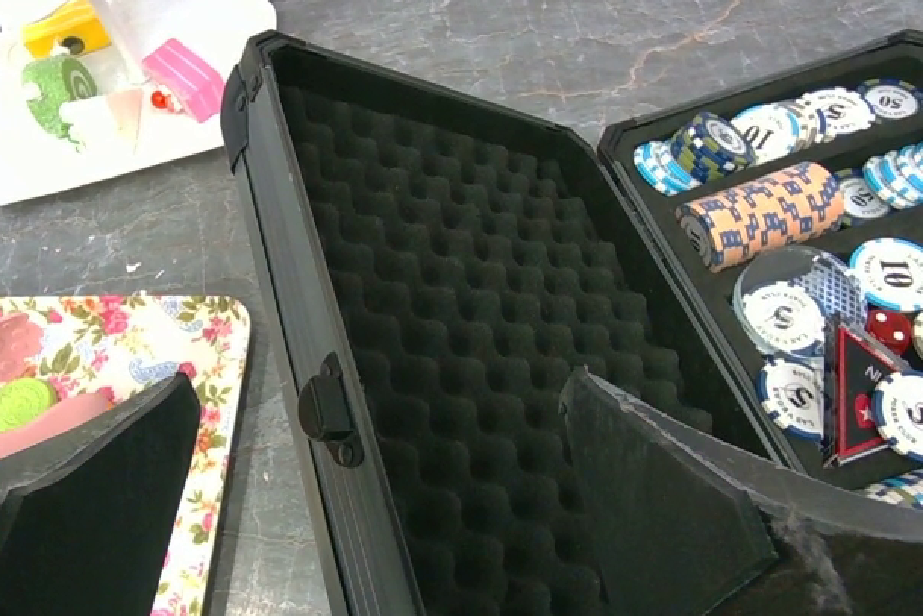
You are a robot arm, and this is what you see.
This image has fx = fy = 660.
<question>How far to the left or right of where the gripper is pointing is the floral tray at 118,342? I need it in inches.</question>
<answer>left: 6.7 in</answer>
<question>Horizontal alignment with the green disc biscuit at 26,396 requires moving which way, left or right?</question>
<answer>left</answer>
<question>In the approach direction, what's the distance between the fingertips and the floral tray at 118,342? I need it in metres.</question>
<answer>0.171 m</answer>
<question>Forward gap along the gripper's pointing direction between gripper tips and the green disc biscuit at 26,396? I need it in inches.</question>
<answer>5.3 in</answer>
